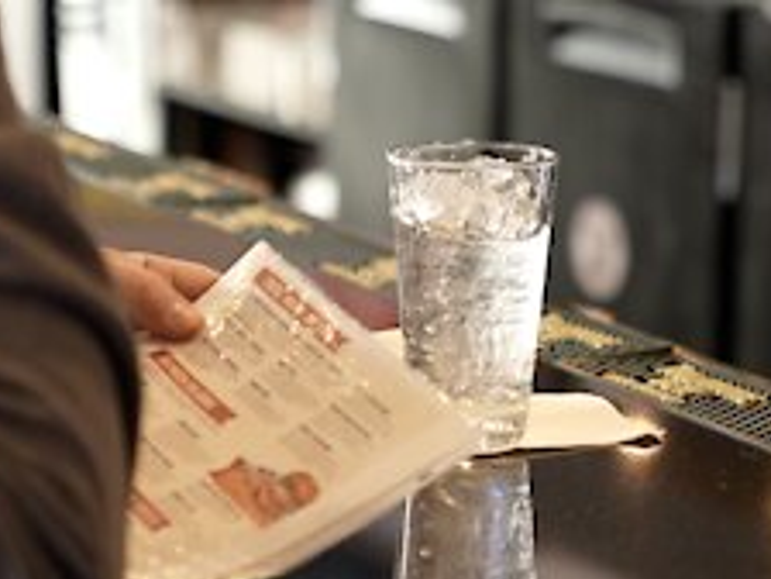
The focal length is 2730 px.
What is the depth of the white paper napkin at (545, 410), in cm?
135.7
